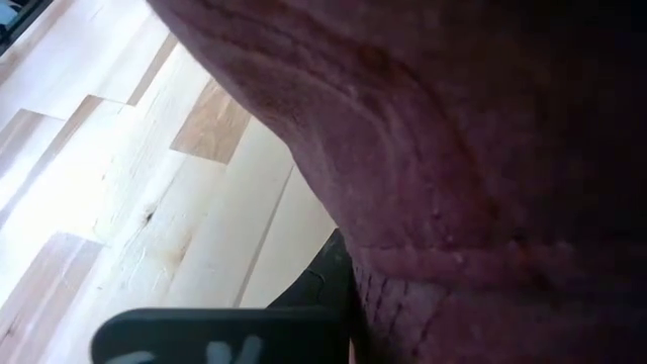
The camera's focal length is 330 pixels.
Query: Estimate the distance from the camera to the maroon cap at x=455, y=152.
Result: 1.9 inches.
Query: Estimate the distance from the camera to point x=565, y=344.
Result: 1.4 inches.
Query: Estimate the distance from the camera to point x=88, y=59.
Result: 10.5 inches.
